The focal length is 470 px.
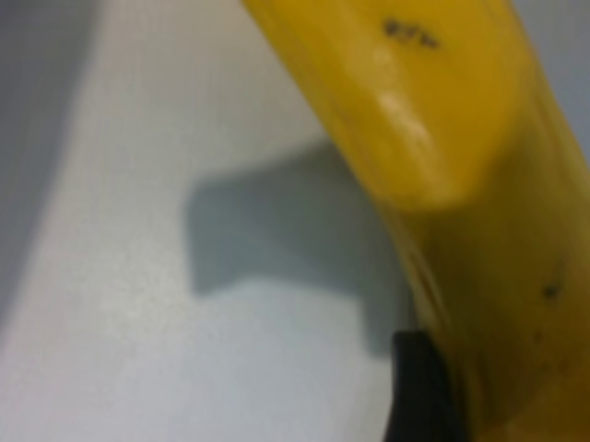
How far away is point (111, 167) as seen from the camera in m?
0.11

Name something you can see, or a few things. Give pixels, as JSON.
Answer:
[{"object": "banana", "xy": [442, 157]}]

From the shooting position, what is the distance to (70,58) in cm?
10.5

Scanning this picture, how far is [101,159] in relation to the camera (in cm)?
10.9
